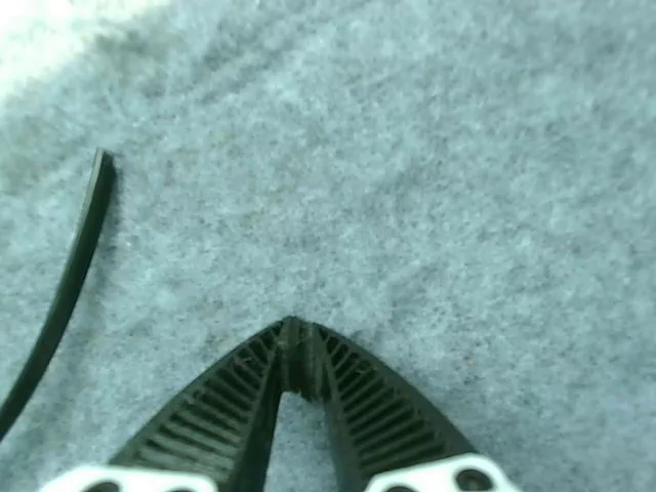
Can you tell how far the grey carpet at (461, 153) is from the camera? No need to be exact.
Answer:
Depth: 11cm.
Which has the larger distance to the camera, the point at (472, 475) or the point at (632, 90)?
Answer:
It's the point at (632, 90).
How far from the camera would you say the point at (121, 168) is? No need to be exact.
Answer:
Close to 12cm.
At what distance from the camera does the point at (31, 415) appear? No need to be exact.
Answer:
The camera is 13cm from the point at (31, 415).
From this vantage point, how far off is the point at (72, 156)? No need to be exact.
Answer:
12cm or so.
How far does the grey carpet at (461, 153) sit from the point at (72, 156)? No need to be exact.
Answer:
I'd say 10cm.
